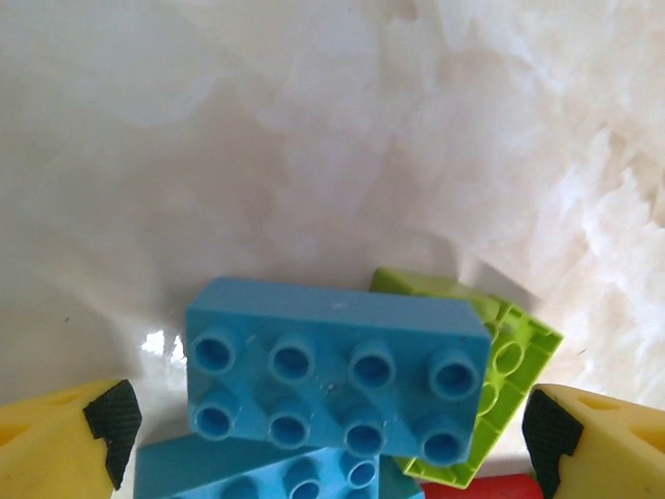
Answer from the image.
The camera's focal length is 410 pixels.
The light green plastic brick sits 8.3 cm from the gripper's fingertips.
